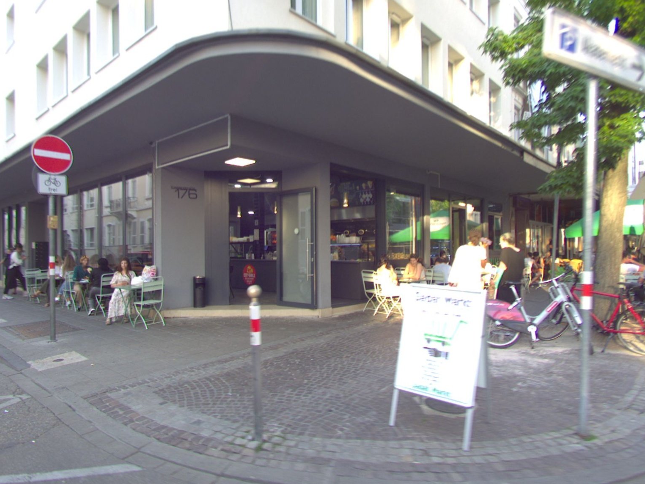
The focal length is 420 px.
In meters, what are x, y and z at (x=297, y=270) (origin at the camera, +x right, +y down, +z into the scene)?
(-0.53, 0.58, 8.67)

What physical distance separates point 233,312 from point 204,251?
1.49 meters

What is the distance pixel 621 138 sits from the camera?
19.8 ft

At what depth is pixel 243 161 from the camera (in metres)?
7.84

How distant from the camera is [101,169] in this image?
32.4 ft

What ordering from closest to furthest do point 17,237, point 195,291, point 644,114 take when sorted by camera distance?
point 644,114 < point 195,291 < point 17,237

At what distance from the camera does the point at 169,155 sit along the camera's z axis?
777cm

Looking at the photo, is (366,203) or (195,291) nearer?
(195,291)

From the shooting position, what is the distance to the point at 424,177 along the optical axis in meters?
11.6

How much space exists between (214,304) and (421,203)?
20.1 feet

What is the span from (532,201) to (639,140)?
13781 mm

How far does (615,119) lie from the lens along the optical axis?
6.65 meters

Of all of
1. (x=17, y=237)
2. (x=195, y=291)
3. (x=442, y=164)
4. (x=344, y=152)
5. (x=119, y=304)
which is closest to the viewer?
(x=119, y=304)

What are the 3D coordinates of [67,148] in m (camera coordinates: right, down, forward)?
(-4.14, -1.47, 6.57)

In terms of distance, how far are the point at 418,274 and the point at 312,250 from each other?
2.57m

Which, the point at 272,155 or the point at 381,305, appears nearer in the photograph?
the point at 272,155

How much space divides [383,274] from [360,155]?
263cm

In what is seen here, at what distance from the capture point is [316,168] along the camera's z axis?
328 inches

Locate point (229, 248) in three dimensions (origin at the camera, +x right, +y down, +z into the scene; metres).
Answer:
(-1.97, 0.15, 8.78)

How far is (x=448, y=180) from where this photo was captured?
501 inches

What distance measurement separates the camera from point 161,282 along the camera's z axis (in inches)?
293

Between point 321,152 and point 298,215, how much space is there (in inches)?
50.7

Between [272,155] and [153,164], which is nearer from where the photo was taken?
[272,155]
